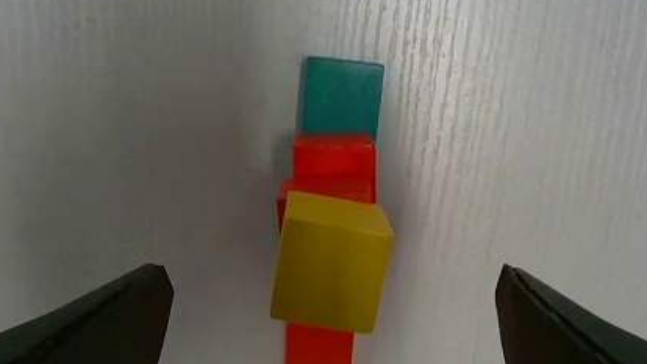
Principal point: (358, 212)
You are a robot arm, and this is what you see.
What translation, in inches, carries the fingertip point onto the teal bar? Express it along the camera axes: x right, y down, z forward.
(0.0, -2.2, 2.1)
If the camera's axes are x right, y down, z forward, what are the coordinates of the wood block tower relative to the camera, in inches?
(-0.3, 0.6, 5.5)
